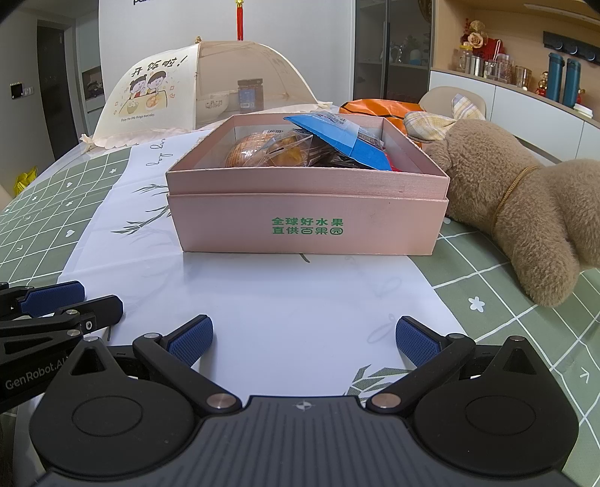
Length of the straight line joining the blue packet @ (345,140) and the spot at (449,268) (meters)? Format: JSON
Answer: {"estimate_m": 0.13}
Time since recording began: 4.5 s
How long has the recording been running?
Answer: 4.5 s
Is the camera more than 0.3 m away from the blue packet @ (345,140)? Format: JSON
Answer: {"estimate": false}
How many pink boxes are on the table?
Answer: There is one pink box on the table.
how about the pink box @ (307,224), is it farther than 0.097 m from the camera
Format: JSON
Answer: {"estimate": true}
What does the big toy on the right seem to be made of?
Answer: It seems to be made of soft, fluffy plush fabric.
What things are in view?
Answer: Box, packets, plush toy, food cover, tablecloth, cabinets, bottles, gripper
